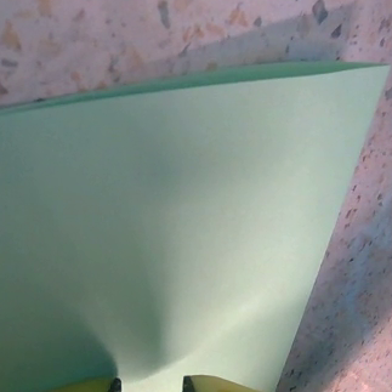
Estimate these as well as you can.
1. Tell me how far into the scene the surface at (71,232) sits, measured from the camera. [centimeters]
approx. 7 centimetres
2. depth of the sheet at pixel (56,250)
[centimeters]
approx. 6 centimetres
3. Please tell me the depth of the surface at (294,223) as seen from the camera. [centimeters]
approx. 11 centimetres
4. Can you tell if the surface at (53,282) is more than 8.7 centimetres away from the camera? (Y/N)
N
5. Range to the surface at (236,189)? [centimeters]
approx. 9 centimetres
